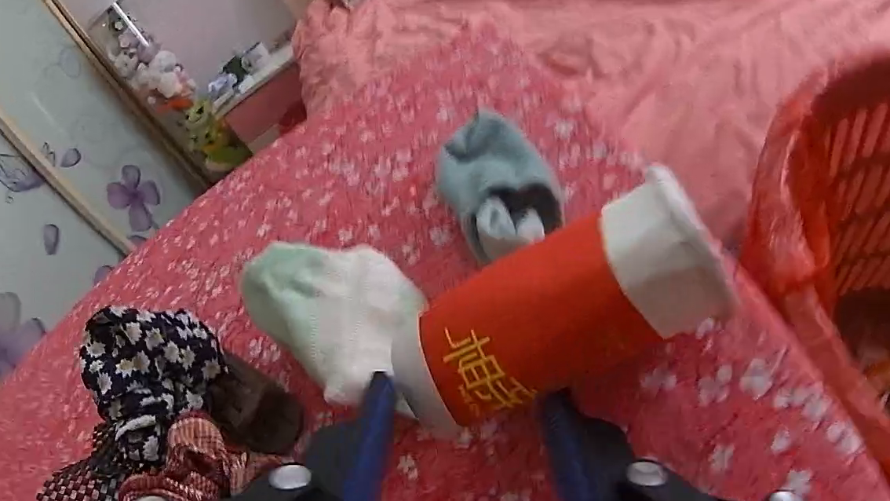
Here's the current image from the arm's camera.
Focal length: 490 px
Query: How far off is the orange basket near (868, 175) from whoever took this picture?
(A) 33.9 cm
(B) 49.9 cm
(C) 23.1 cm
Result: (C) 23.1 cm
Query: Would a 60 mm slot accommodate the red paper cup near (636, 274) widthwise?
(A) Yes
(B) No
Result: (A) Yes
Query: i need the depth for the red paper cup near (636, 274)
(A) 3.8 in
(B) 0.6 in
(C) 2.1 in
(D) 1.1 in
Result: (A) 3.8 in
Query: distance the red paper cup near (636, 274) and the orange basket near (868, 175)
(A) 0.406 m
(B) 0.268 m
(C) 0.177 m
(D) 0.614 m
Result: (B) 0.268 m
